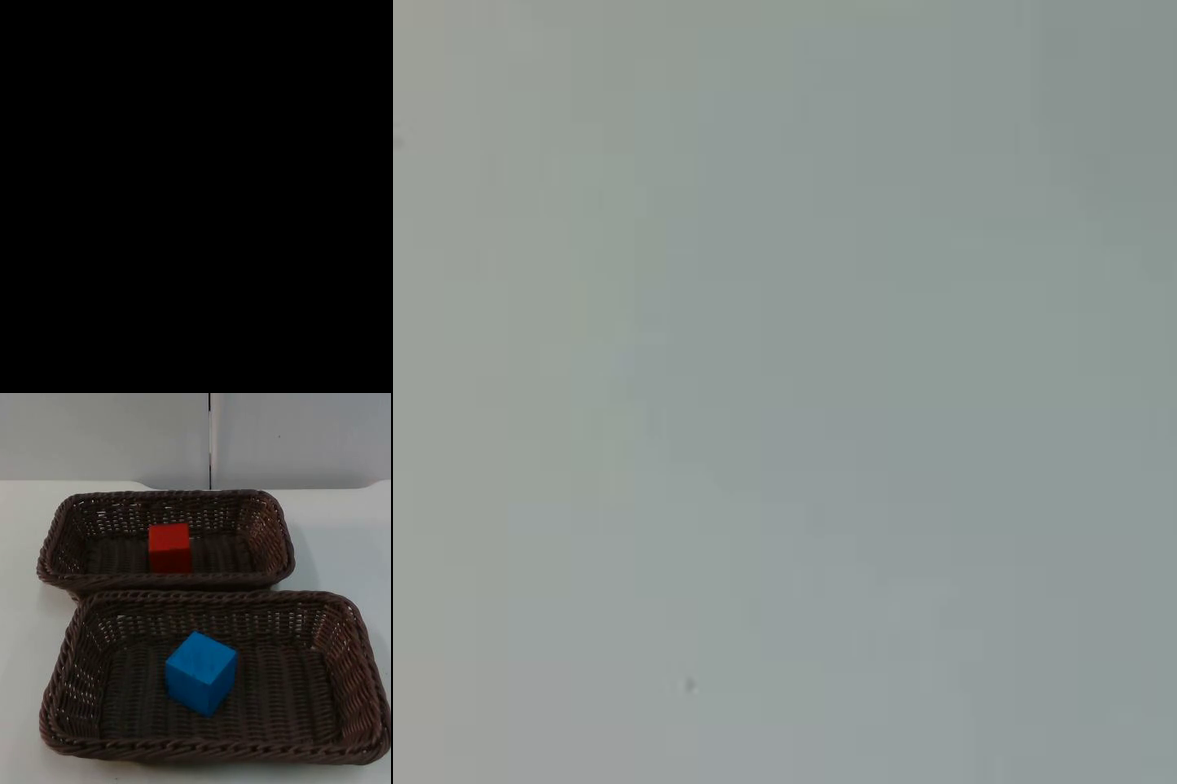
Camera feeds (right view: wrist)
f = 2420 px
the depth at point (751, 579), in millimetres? The camera is 487 mm from point (751, 579).
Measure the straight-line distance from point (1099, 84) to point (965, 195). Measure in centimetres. ~4.7 cm
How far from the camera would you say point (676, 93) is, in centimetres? Looks like 58.2 cm.
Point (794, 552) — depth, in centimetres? That's 49.0 cm.
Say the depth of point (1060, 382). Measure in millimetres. Around 510 mm.
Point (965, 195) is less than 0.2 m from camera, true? no
